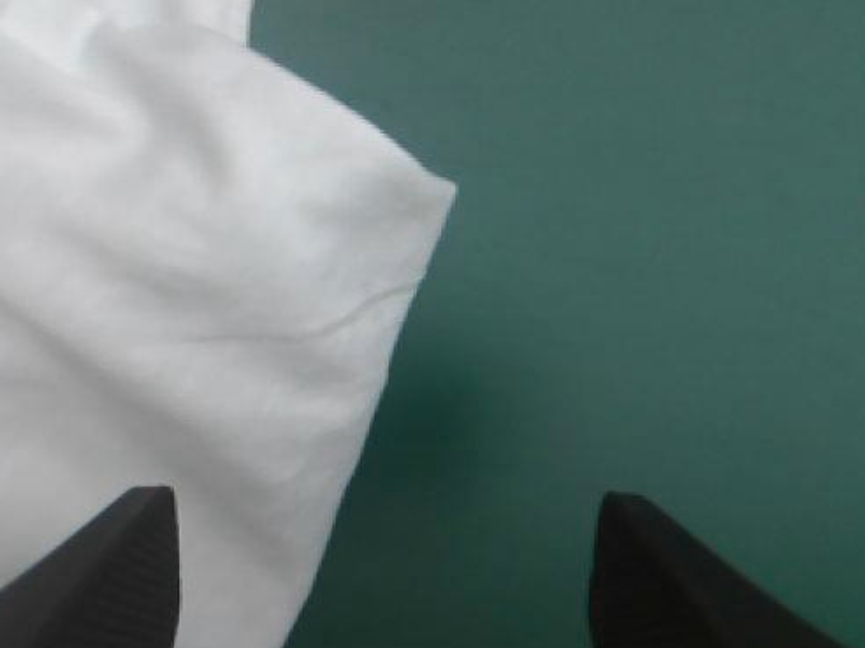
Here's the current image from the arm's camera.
Could you estimate how far the white T-shirt @ [120, 259] is from the fingertips of the gripper?
The gap is 6.6 cm.
